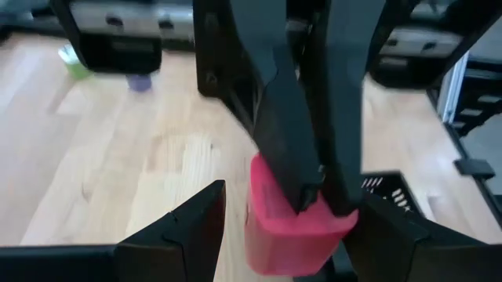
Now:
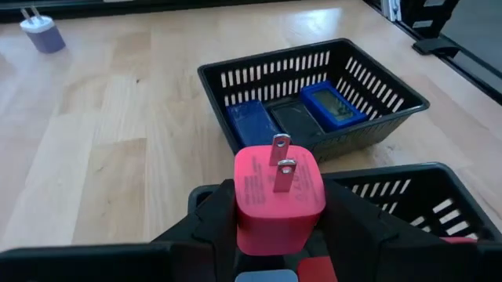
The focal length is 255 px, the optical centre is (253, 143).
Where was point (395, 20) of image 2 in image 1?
[446, 122]
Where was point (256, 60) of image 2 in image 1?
hidden
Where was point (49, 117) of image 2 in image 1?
[140, 172]
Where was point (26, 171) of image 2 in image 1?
[124, 227]
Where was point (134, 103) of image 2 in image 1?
[208, 173]
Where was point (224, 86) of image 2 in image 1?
hidden
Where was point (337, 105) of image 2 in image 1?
hidden
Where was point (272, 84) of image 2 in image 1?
hidden
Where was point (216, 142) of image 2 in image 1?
hidden
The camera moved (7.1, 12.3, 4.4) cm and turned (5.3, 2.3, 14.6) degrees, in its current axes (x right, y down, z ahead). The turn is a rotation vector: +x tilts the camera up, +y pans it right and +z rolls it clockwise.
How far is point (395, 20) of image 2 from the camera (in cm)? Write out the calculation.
Match in image 1: (446, 122)
Lens distortion: small
Corrected for the turn = (446, 122) rotated by (-5.3, -2.3, -14.6) degrees = (420, 101)
Shift in y = 101 - 20 = 81 px
Pixels from centre = 101 - 143 = -42 px
Depth = (focal length * move down - pixels from centre * move ahead) / shift = (255 * 12.3 - (-42) * 4.4) / 81 = (3136.5 - (-184.8)) / 81 = 3321.3 / 81 = 41.0 cm
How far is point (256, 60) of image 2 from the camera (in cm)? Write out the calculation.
Match in image 1: hidden, so can't triangulate
Depth ~ 23.1 cm
